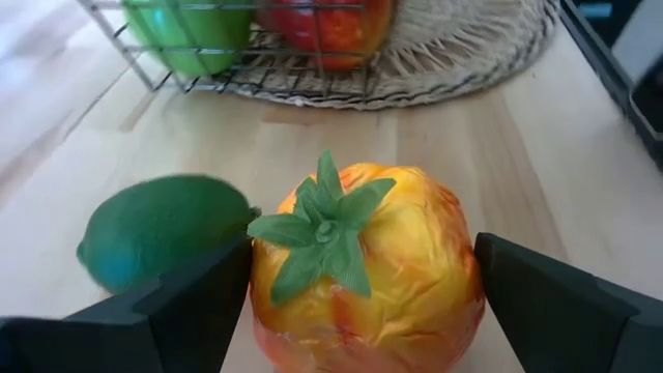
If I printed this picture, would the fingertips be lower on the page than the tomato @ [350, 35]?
yes
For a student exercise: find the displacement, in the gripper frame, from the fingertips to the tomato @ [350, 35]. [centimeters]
left by 0.1, up by 7.4, forward by 13.0
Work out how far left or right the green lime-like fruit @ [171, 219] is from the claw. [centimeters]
left by 6.7
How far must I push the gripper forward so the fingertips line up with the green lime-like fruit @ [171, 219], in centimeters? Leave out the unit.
1.0
